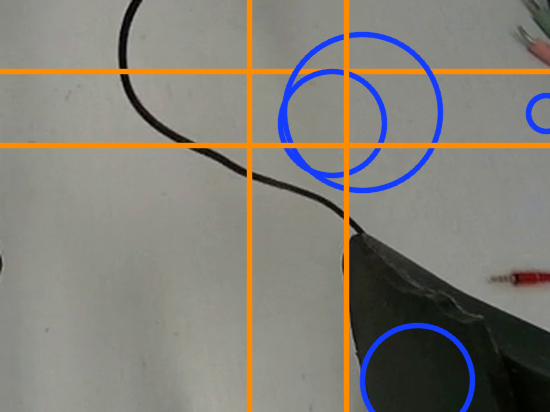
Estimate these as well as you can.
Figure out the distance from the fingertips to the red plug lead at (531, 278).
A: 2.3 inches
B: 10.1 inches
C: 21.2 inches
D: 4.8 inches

B

